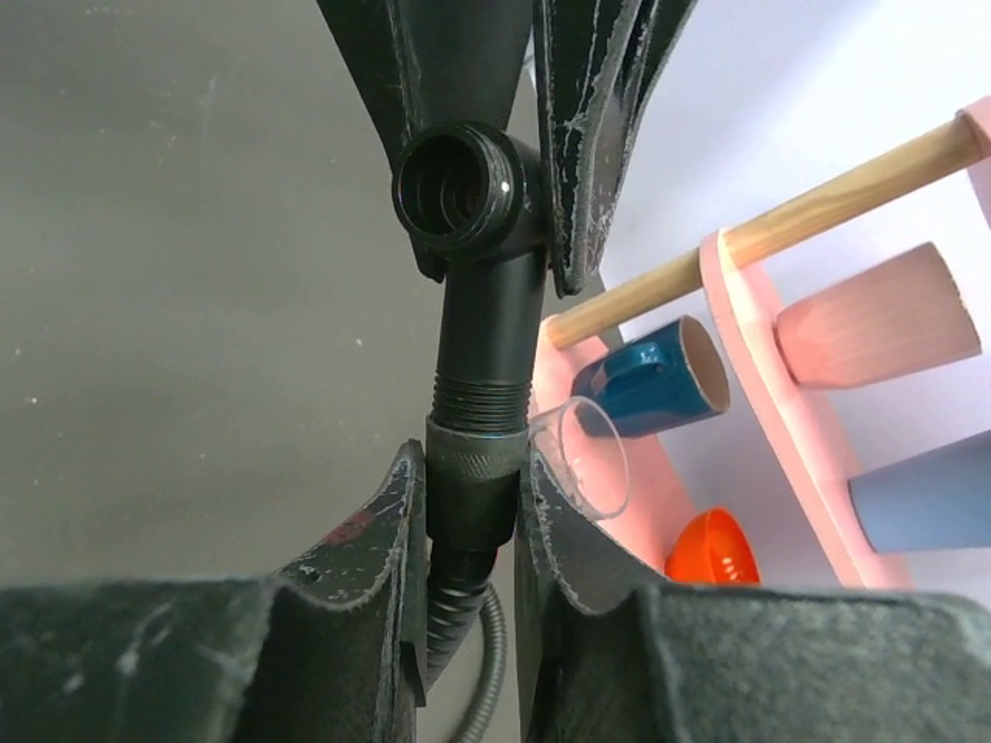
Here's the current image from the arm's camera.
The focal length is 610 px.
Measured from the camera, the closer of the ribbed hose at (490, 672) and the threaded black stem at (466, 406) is the ribbed hose.
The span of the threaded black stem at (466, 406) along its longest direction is 1.9 cm.
